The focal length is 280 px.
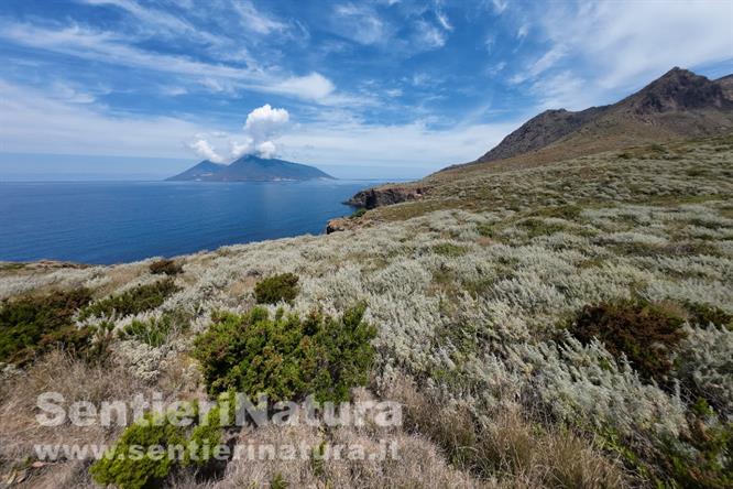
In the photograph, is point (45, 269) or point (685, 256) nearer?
point (685, 256)

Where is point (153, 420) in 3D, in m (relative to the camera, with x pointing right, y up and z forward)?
(-1.74, -1.44, 2.33)

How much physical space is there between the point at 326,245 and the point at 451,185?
120ft

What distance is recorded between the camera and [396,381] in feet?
11.1

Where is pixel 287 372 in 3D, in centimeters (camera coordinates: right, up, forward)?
(-86, -140, 312)

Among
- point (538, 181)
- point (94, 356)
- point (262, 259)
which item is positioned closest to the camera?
point (94, 356)

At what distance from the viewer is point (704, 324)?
147 inches

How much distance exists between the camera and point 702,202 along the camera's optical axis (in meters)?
15.5

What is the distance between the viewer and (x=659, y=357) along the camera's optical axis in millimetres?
2963

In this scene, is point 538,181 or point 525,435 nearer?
point 525,435

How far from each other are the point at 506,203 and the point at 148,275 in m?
25.7

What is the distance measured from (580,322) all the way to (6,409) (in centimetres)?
661

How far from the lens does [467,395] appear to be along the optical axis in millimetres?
2949

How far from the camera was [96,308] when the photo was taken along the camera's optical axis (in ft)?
19.2

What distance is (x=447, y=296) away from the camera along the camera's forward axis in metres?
5.82

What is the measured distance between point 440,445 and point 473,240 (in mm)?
10569

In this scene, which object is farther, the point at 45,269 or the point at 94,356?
the point at 45,269

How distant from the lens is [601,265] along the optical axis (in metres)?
6.83

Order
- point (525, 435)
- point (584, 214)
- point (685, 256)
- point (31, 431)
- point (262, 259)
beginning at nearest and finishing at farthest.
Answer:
1. point (525, 435)
2. point (31, 431)
3. point (685, 256)
4. point (262, 259)
5. point (584, 214)

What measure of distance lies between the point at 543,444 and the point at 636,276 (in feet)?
17.3

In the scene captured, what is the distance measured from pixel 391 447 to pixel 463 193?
36.0m

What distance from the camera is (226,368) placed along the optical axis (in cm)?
326

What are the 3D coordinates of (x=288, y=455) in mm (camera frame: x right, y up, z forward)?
(-701, -1904, 2574)
